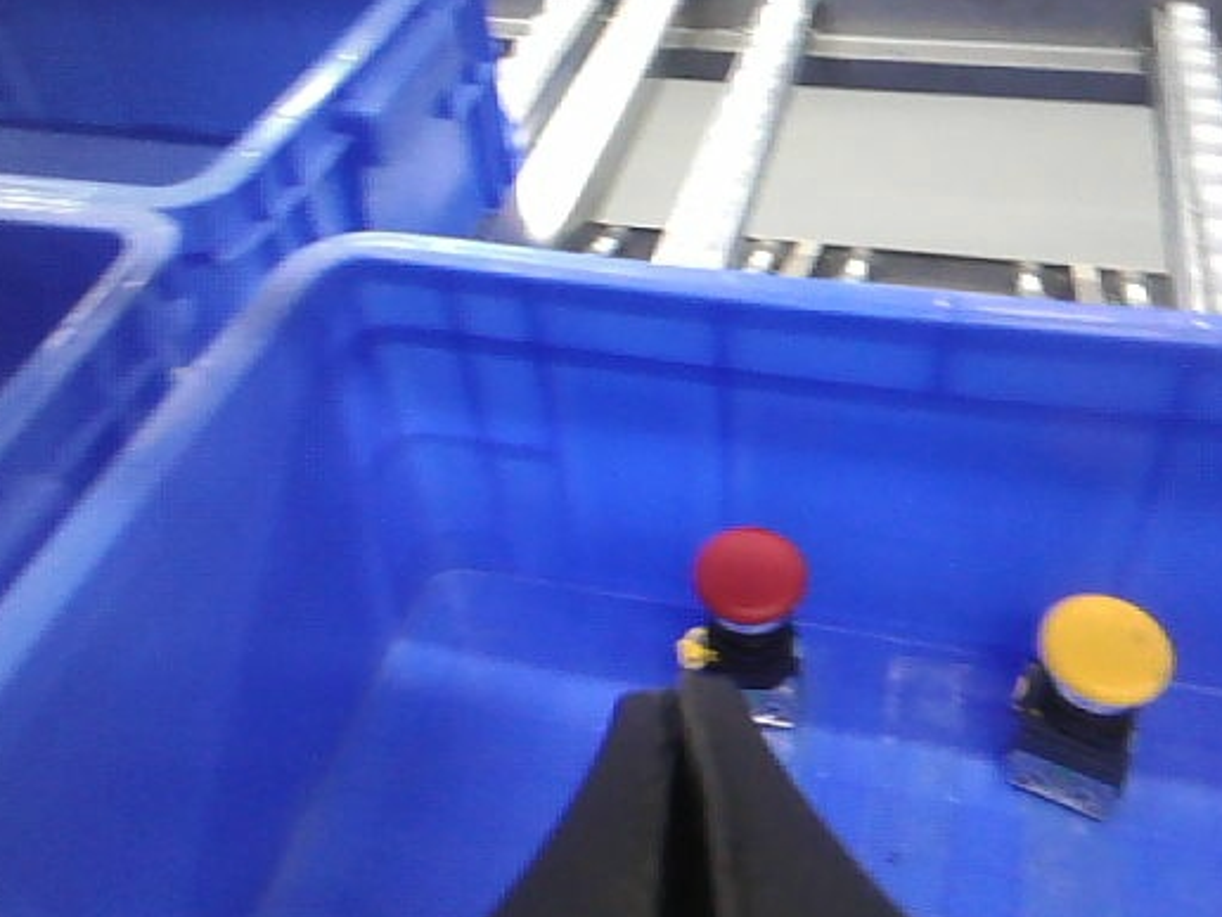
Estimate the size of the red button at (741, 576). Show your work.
Real size ≈ 3.6 cm
Opposite edges: (695, 576), (806, 576)
Size in pixels = 806 − 695 = 111 px
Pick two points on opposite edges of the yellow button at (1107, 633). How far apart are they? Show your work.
Real size ≈ 3.4 cm
Opposite edges: (1107, 595), (1107, 704)
Size in pixels = 704 − 595 = 109 px
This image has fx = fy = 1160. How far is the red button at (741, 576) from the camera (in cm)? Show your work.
Distance from the camera = focal length × real size ÷ size in pixels = 1160 × 3.6 ÷ 111 = 37.6 cm
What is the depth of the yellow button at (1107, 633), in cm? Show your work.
Distance from the camera = focal length × real size ÷ size in pixels = 1160 × 3.4 ÷ 109 = 36.2 cm
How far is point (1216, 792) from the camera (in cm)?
38.9
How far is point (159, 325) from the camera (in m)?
0.388
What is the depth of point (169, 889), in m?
0.331
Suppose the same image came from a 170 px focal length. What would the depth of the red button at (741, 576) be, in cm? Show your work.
Distance from the camera = focal length × real size ÷ size in pixels = 170 × 3.6 ÷ 111 = 5.5 cm
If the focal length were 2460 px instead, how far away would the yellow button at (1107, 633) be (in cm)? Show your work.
Distance from the camera = focal length × real size ÷ size in pixels = 2460 × 3.4 ÷ 109 = 76.7 cm
